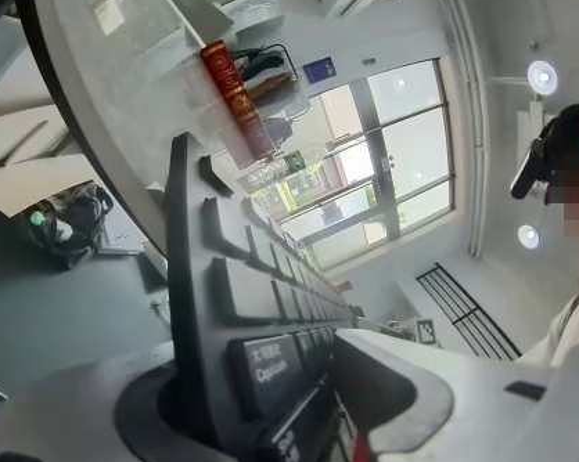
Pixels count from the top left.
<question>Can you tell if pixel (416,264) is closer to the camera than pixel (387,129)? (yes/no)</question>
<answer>no</answer>
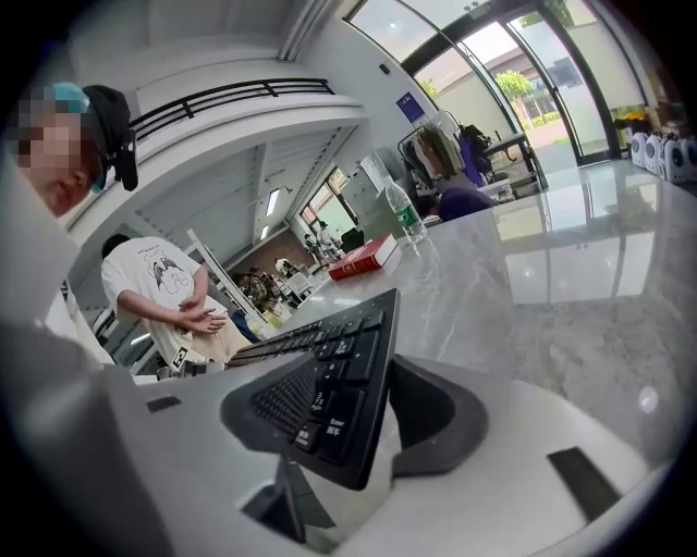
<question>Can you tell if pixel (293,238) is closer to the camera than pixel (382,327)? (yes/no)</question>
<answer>no</answer>
